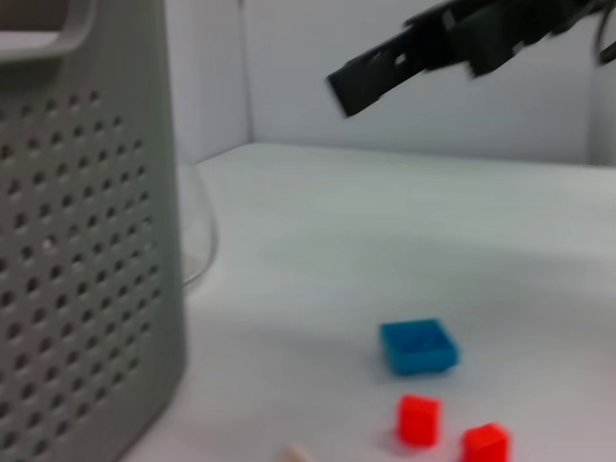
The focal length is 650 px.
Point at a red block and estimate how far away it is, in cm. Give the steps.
Location: (418, 412)
Endpoints: (416, 445), (420, 396)
Span in pixels = √((420 - 416)² + (445 - 396)²) = 49 px
Real span ≈ 1.9 cm
Distance from the camera = focal length · real span / span in pixels = 650 · 1.9 / 49 = 25.2 cm
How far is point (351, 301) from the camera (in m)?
0.389
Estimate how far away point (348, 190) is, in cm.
61.7
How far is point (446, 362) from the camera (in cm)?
30.9
